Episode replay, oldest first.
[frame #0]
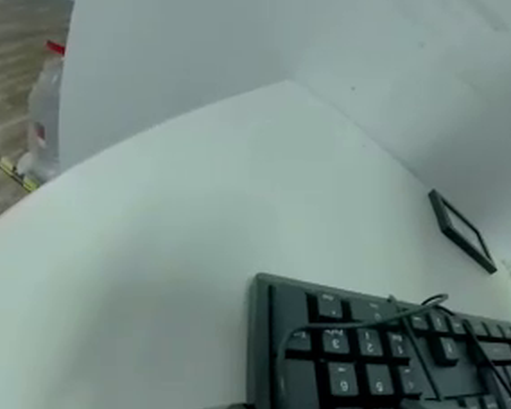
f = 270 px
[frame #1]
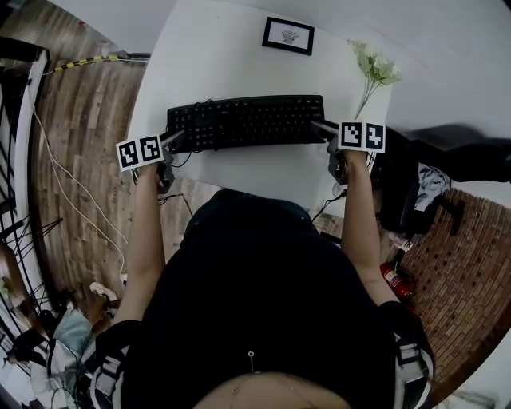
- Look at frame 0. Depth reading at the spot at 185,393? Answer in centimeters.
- Seen from the camera, the spot at 185,393 lies at a depth of 9.6 centimeters.
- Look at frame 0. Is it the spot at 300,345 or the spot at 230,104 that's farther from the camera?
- Between the spot at 300,345 and the spot at 230,104, the greater distance from the camera belongs to the spot at 230,104.
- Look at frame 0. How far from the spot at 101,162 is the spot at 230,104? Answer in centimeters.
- Taking depth into account, the spot at 230,104 and the spot at 101,162 are 16.8 centimeters apart.
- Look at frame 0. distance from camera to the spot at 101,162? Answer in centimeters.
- Relative to the camera, the spot at 101,162 sits at a depth of 17.5 centimeters.
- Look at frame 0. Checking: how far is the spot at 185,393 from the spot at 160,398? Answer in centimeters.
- The segment joining the spot at 185,393 and the spot at 160,398 has a length of 1.1 centimeters.
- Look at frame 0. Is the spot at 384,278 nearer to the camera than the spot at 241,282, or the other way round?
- Of the spot at 384,278 and the spot at 241,282, the one nearer the lens is the spot at 241,282.
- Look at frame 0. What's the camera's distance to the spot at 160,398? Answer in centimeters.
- The scene depth at the spot at 160,398 is 9.1 centimeters.
